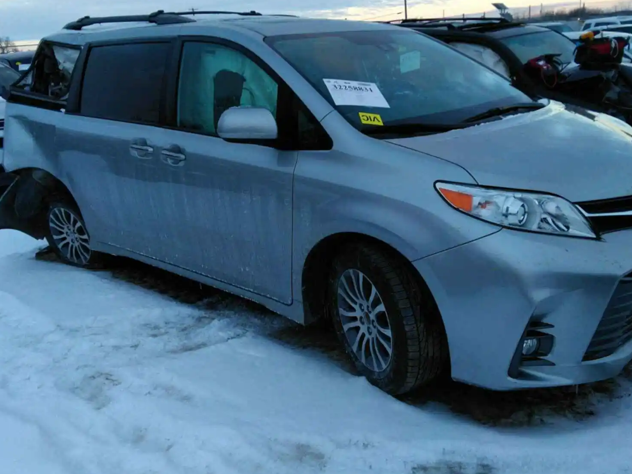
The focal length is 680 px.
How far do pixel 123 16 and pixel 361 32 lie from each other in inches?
82.3

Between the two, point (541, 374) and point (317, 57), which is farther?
point (317, 57)

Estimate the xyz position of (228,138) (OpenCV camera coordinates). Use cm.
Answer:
(-44, -50, 345)

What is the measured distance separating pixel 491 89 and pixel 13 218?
12.8ft

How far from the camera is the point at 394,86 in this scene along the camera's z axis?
3.69 m

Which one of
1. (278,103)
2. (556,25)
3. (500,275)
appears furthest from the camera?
(556,25)

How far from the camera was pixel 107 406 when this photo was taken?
10.8 feet

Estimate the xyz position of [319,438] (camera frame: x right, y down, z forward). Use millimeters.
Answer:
(17, 869, 2969)

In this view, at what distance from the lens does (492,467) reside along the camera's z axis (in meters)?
2.74

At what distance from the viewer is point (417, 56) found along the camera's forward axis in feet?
13.3

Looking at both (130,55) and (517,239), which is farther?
(130,55)

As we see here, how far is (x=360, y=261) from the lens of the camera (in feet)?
10.3

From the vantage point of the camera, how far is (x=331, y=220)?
3.22 m

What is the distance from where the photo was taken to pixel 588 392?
320 centimetres

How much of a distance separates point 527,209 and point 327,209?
931mm

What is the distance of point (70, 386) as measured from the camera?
3.51m

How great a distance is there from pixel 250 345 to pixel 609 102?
168 inches

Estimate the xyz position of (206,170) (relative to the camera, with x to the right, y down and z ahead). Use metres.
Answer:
(-0.62, -0.38, 3.88)

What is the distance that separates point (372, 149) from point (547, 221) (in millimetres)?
854

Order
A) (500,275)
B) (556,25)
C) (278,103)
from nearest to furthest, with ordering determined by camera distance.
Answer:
(500,275), (278,103), (556,25)

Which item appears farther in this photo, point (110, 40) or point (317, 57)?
point (110, 40)

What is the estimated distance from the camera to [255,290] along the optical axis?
3798mm

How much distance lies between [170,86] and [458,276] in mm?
2310
